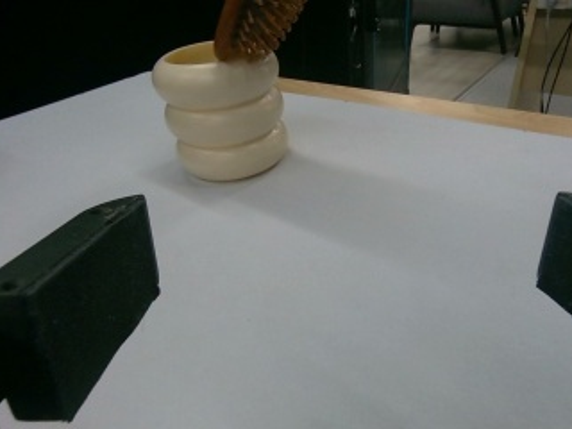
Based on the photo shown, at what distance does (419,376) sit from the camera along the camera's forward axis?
0.572 feet

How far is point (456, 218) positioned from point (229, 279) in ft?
0.521

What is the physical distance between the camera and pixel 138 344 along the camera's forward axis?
0.216 meters

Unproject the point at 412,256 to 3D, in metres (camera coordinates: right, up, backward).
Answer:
(0.079, -0.026, -0.238)

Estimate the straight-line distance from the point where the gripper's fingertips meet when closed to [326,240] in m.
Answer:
0.153

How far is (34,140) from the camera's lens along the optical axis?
48.7 centimetres

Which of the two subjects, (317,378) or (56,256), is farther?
(317,378)

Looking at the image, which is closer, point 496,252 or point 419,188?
point 496,252

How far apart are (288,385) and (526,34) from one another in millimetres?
1543

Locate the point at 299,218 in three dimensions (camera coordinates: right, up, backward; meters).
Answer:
(0.011, -0.003, -0.288)

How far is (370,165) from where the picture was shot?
13.32 inches

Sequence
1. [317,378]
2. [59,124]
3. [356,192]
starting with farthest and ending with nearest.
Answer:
[59,124]
[356,192]
[317,378]

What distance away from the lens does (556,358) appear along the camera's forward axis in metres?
0.169

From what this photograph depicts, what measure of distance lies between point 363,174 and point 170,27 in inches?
48.31

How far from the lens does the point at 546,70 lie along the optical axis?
4.125ft

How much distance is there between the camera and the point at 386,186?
0.308m

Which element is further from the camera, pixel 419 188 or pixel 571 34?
pixel 571 34

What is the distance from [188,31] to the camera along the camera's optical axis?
134.6cm

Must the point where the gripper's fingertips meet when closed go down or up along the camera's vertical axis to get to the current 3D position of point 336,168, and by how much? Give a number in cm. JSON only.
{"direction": "up", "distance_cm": 4.7}

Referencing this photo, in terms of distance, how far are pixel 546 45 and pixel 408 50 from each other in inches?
40.65

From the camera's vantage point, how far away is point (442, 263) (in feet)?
0.753

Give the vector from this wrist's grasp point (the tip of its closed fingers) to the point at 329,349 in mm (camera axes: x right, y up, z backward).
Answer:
(4, -61, -83)

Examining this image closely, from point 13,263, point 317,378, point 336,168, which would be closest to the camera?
point 13,263

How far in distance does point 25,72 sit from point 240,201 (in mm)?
1153

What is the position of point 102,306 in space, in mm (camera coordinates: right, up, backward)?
(-34, -17, -75)

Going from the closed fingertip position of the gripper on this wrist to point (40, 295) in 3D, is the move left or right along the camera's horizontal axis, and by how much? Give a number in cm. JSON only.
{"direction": "left", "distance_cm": 5.5}

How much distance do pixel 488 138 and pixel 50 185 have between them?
41.6 centimetres
